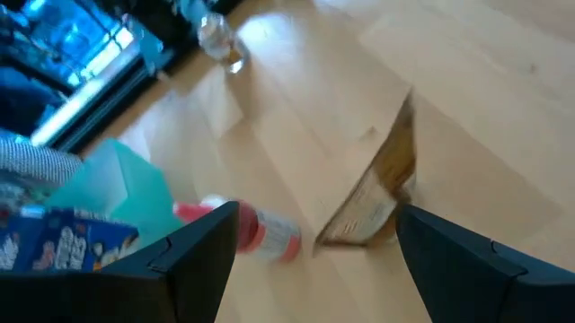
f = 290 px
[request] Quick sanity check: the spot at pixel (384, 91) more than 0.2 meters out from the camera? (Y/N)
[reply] Y
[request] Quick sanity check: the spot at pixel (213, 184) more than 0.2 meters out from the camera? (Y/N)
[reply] Y
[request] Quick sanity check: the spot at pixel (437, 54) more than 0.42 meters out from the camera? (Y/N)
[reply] N
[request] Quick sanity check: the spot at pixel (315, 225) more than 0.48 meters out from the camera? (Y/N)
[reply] N
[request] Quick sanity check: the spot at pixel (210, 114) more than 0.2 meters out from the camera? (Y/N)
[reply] Y
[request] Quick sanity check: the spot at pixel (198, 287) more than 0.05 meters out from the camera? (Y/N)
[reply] Y
